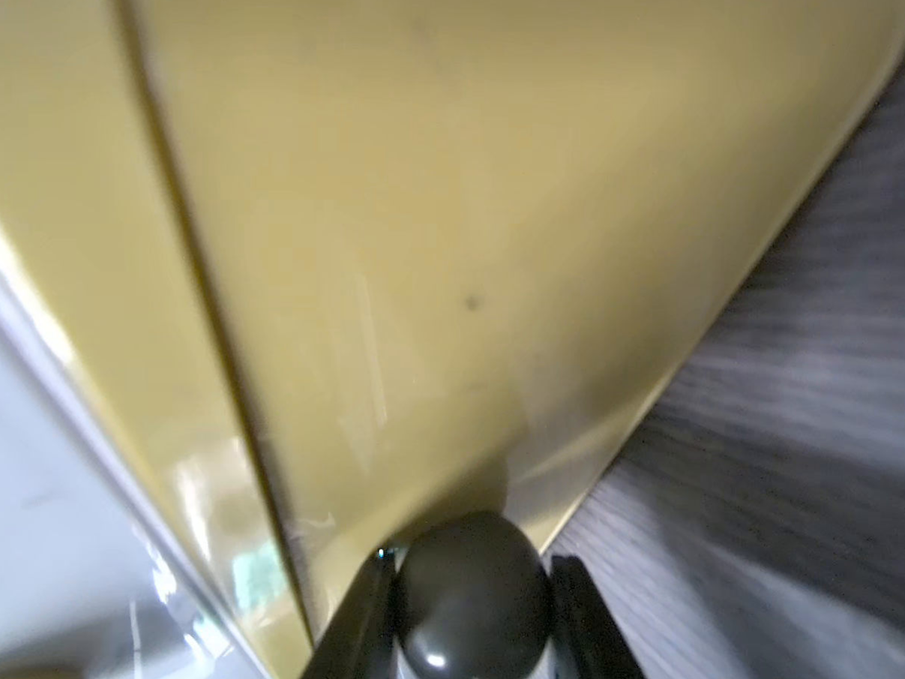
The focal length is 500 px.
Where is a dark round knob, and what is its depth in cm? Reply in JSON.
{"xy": [471, 597], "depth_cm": 7.9}
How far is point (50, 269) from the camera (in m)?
0.037
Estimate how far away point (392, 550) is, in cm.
9.1
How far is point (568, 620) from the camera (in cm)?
7.8
